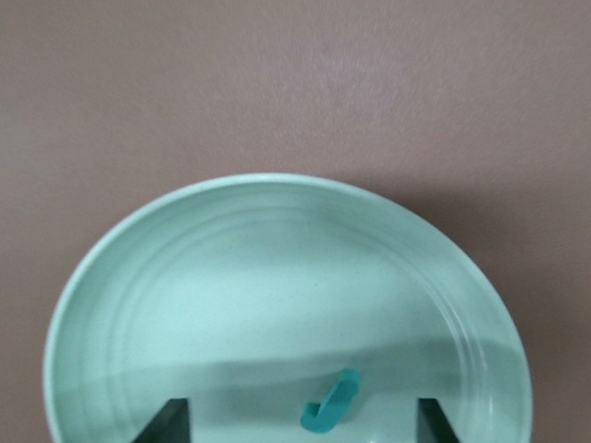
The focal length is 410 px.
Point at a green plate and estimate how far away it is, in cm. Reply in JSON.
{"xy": [199, 269], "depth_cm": 17.5}
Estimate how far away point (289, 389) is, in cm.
18.6
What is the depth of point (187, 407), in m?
0.15
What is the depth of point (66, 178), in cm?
17.6
